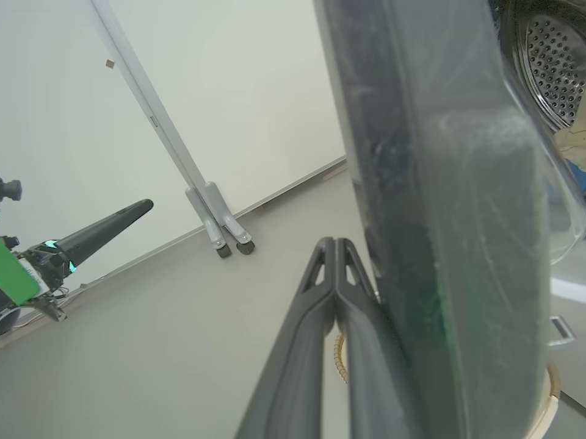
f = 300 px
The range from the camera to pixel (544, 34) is 18.0 inches.
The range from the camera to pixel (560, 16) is 16.9 inches.
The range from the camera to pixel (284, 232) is 39.9 inches.
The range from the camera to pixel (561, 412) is 15.0 inches.
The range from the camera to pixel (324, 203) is 42.4 inches.
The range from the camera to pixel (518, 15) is 18.8 inches.
